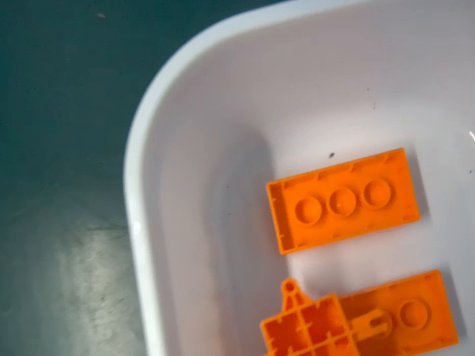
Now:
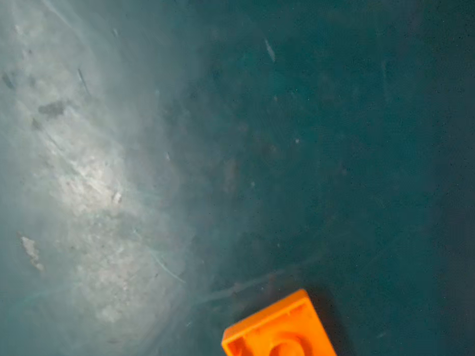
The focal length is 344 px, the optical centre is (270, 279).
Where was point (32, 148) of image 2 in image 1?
out of view
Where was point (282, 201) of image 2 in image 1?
out of view
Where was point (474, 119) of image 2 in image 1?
out of view
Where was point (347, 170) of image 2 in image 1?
out of view
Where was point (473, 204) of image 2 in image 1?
out of view
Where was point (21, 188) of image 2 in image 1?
out of view
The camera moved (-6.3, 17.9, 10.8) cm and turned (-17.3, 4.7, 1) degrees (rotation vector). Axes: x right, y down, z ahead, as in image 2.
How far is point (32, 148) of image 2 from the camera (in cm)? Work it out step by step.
Same point in image 1: out of view, so can't triangulate
Depth by eye: about 10.7 cm
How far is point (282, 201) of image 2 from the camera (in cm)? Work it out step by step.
Same point in image 1: out of view, so can't triangulate
Depth by eye: about 11.4 cm
